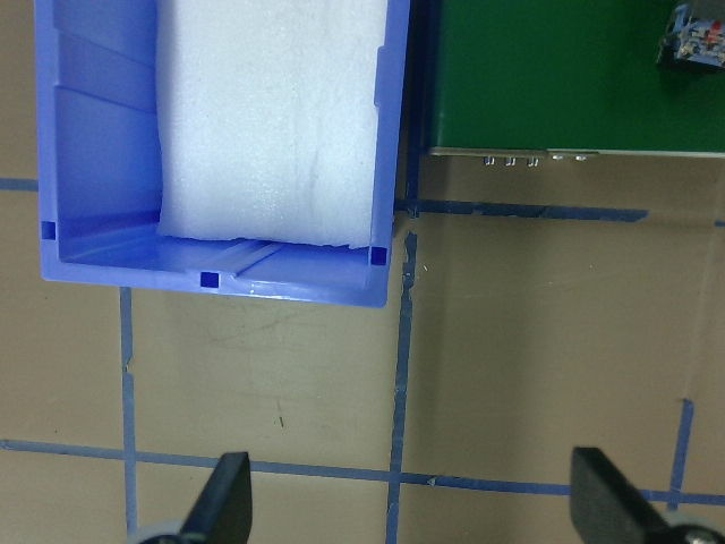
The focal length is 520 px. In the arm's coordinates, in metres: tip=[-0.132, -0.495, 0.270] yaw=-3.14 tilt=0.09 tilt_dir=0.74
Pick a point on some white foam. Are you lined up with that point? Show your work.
White foam: pixel (265, 82)
Spot straight below the gripper: (403, 289)
Offset right in the picture ≈ -0.103 m
Offset up in the picture ≈ 0.160 m
Picture right, in the arm's axes = (cos(yaw), sin(yaw)) = (cos(-3.14), sin(-3.14)) = (-1.000, -0.002)
Picture up, in the arm's axes = (-sin(yaw), cos(yaw)) = (0.002, -1.000)
Move = offset right × picture right + offset up × picture up = -0.103 × (-1.000, -0.002) + 0.160 × (0.002, -1.000) = (0.103, -0.160) m
Goal = tip + move = (-0.132, -0.495) + (0.103, -0.160) = (-0.029, -0.655) m
Distance to move = √(0.103² + (-0.160)²) = 0.190 m
Lined up (within 0.02 m)? 0.190 ≥ 0.02, so no
